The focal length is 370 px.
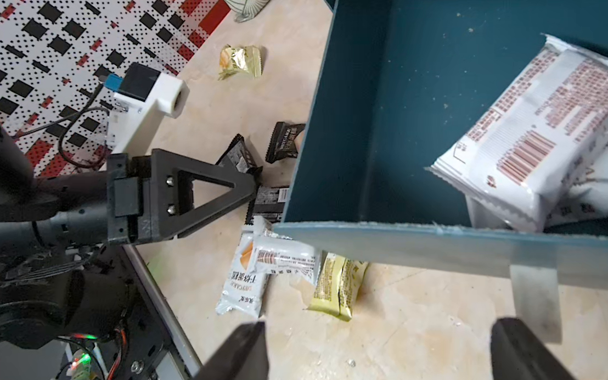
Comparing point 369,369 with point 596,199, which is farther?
point 369,369

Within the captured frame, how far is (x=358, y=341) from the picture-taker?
1.111ft

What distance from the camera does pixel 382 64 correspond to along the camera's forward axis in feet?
0.712

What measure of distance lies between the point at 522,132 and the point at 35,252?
35.8 centimetres

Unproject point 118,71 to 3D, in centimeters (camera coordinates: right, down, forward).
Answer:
(-31.2, -19.6, 68.9)

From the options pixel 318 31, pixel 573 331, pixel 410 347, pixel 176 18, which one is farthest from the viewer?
pixel 176 18

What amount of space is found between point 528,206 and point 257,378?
104 mm

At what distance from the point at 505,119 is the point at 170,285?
444 mm

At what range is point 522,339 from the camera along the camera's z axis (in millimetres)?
80

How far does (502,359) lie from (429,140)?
4.80 inches

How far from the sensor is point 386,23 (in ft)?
0.721

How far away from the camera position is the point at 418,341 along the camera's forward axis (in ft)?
1.012

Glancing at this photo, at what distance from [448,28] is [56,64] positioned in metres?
0.642

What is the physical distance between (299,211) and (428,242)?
5.8 centimetres

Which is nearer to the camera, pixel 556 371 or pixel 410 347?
pixel 556 371

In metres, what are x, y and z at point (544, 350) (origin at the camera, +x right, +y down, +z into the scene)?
(0.052, 0.033, 0.076)

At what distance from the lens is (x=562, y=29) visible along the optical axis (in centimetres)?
16.4

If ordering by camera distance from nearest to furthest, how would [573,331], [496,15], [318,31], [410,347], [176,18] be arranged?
[496,15] → [573,331] → [410,347] → [318,31] → [176,18]

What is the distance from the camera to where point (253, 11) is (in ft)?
2.016

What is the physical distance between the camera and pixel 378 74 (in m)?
0.213

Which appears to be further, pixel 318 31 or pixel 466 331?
pixel 318 31

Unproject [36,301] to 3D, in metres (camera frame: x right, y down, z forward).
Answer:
(-0.231, 0.088, 0.394)

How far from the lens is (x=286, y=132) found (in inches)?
18.17
